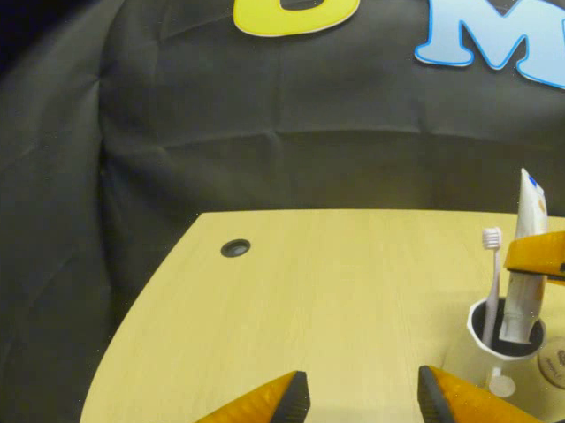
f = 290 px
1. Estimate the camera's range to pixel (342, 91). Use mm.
529 millimeters
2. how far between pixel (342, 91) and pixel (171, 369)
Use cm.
61.6 centimeters
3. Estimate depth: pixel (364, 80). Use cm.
50.6 centimeters
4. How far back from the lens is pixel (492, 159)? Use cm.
49.3 centimeters
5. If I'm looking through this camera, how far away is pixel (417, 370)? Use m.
0.242 meters
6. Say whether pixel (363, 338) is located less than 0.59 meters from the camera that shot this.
yes
